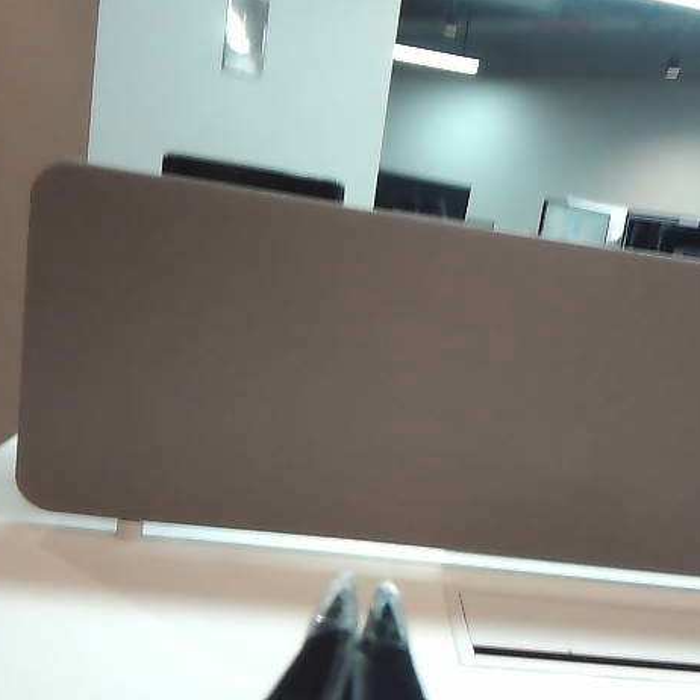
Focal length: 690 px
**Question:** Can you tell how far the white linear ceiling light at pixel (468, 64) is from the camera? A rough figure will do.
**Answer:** In camera coordinates, the white linear ceiling light at pixel (468, 64) has a depth of 465 centimeters.

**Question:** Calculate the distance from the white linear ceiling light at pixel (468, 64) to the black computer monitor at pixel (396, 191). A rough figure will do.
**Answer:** Between the white linear ceiling light at pixel (468, 64) and the black computer monitor at pixel (396, 191), the distance is 138 centimeters.

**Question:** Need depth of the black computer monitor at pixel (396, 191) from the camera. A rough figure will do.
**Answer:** Relative to the camera, the black computer monitor at pixel (396, 191) sits at a depth of 385 centimeters.

